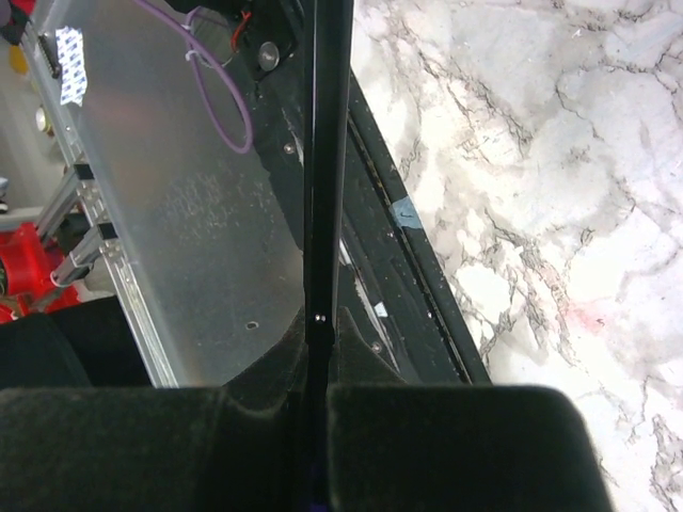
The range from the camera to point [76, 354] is 76.9 cm.
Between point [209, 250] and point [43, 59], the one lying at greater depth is point [43, 59].
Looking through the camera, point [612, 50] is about 29.1 cm away.
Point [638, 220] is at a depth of 30.1 cm.
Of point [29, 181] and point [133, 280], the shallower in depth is point [133, 280].
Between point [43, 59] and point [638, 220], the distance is 95.1 cm.
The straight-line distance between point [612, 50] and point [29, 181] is 262.4 cm.
